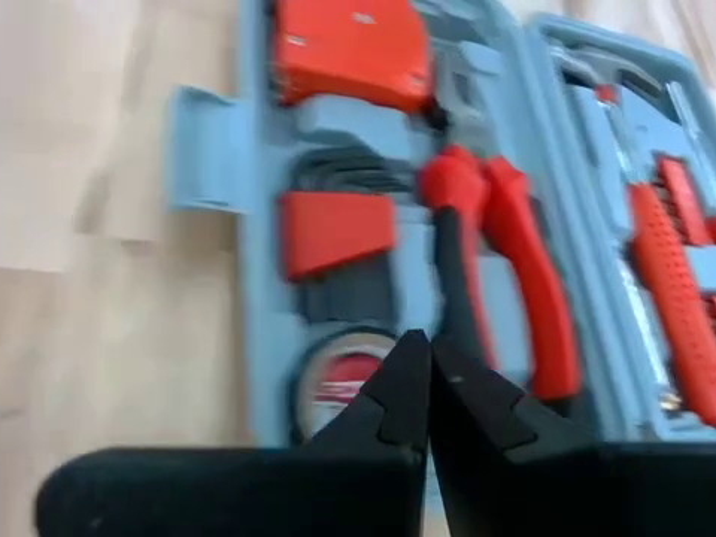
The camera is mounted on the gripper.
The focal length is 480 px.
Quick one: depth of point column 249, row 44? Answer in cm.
about 18.4cm

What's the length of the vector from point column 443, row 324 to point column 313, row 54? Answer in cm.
about 10.8cm

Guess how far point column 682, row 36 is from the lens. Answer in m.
about 0.347m

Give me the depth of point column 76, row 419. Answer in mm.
about 131mm

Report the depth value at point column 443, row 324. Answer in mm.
about 157mm

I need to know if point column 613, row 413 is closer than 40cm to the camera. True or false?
true

